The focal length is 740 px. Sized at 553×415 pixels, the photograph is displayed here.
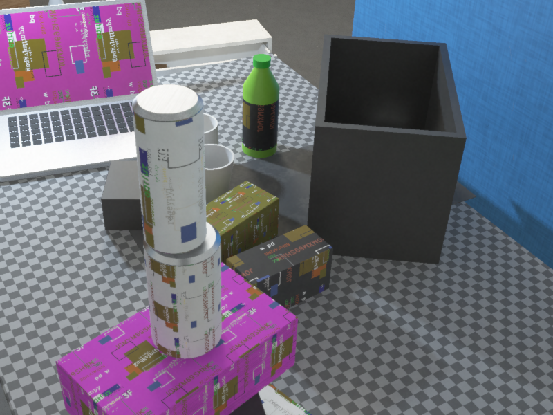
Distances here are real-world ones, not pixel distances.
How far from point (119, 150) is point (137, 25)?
0.949 feet

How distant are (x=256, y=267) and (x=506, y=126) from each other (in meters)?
0.699

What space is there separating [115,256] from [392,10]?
0.886 meters

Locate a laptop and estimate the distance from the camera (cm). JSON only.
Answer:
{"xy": [71, 86], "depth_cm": 141.5}

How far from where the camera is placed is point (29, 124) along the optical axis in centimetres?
136.2

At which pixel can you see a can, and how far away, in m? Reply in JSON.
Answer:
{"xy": [171, 167], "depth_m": 0.559}

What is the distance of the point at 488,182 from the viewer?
1519 millimetres

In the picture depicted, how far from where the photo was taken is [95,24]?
141.9 centimetres

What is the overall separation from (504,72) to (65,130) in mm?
824

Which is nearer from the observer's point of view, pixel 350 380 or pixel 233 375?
pixel 233 375

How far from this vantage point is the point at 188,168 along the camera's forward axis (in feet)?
1.855

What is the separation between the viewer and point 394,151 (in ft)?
3.265

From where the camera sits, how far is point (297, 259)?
987mm

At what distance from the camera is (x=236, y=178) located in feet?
4.153

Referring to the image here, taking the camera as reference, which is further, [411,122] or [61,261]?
[411,122]

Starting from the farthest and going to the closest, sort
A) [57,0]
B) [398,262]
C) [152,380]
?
1. [57,0]
2. [398,262]
3. [152,380]

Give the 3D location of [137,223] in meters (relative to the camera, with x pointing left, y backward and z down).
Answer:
(0.213, -1.134, 0.025)

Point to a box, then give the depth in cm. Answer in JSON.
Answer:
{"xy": [182, 384], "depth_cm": 66.1}

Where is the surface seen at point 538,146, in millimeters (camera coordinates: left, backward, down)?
(-487, -1374, -114)

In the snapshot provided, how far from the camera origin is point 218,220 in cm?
105.4
